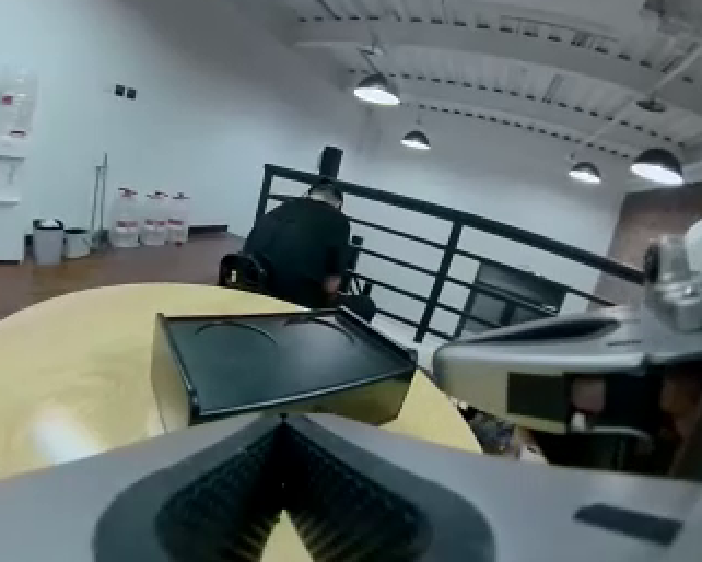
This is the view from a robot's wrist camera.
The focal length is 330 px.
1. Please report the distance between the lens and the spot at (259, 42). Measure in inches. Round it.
123
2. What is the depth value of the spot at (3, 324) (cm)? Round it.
27
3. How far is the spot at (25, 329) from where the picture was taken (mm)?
286
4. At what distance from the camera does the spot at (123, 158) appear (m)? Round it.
2.27
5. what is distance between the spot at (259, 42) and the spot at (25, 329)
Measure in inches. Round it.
160
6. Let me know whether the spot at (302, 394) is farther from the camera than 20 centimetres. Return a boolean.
True
